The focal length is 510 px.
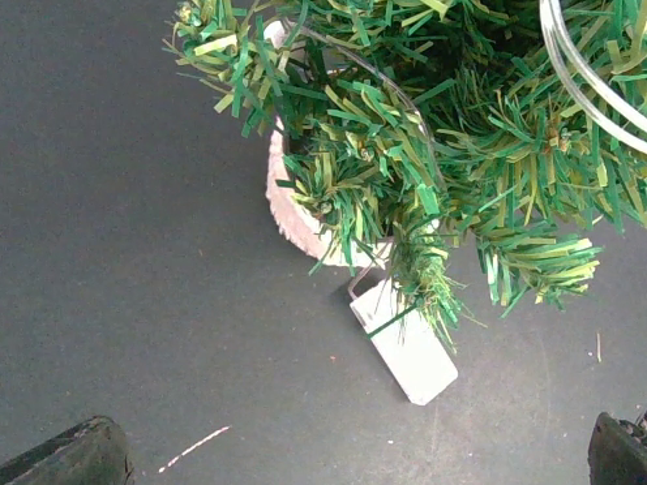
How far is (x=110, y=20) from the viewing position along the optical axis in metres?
0.323

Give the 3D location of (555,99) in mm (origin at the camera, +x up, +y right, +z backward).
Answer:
(31, 51, -111)

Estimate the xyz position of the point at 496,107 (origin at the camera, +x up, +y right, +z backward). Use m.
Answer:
(0.032, 0.041, -0.120)

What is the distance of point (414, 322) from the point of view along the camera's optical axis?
1.046 feet

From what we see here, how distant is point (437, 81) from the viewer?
153mm

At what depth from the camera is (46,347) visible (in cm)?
26.9

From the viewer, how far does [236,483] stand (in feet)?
0.911

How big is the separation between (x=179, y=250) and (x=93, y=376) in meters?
0.080

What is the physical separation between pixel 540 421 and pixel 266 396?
193 millimetres

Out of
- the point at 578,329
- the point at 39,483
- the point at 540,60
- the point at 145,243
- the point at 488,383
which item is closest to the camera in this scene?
the point at 39,483

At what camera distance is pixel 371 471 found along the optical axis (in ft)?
0.984

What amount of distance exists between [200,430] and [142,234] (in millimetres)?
114

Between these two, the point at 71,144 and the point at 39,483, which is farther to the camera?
the point at 71,144

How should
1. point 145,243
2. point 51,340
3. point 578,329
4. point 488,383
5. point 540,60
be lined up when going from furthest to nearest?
point 578,329 → point 488,383 → point 145,243 → point 51,340 → point 540,60

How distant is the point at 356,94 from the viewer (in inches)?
5.27

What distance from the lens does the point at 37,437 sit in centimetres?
25.8

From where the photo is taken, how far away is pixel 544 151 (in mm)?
117

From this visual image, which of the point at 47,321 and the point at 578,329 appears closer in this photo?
the point at 47,321

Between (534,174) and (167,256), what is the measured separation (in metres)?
0.224

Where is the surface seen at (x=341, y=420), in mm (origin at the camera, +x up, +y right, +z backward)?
(-107, 11, -302)

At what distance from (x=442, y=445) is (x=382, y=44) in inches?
10.10

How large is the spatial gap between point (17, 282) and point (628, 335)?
415mm

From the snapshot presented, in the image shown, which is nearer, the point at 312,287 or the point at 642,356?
the point at 312,287
